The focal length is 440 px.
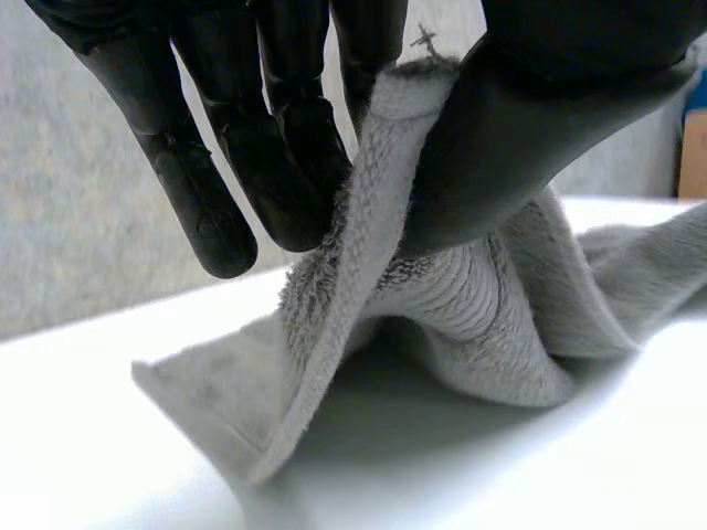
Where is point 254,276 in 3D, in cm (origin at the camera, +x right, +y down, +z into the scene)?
(-14.6, 1.2, 63.6)

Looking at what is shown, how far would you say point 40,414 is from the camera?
1.087ft

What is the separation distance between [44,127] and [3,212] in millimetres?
105

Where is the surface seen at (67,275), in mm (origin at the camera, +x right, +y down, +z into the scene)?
(-346, 8, 519)

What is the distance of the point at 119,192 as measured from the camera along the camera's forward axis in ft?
1.749

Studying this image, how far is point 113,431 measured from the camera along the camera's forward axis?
0.296 m

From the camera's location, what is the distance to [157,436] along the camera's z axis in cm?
28.3

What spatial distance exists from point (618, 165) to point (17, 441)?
1263 mm

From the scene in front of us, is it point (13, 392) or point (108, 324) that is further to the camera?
point (108, 324)

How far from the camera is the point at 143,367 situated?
378 mm

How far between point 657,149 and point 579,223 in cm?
73.8

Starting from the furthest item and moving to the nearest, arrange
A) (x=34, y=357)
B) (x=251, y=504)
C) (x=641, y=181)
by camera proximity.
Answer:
(x=641, y=181)
(x=34, y=357)
(x=251, y=504)

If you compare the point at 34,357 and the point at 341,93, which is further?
the point at 341,93

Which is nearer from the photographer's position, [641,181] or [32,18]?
[32,18]

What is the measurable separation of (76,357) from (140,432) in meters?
0.191

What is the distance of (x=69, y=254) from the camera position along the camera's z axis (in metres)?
0.516

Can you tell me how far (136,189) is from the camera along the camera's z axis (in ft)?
1.781

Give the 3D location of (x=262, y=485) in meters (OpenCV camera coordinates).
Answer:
(-0.049, 0.115, 0.229)

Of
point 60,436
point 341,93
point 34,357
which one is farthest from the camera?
point 341,93

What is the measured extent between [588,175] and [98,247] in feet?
3.377

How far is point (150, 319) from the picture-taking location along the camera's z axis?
50.8cm

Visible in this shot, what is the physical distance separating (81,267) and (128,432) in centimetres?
31.6

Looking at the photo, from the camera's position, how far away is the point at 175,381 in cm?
33.7
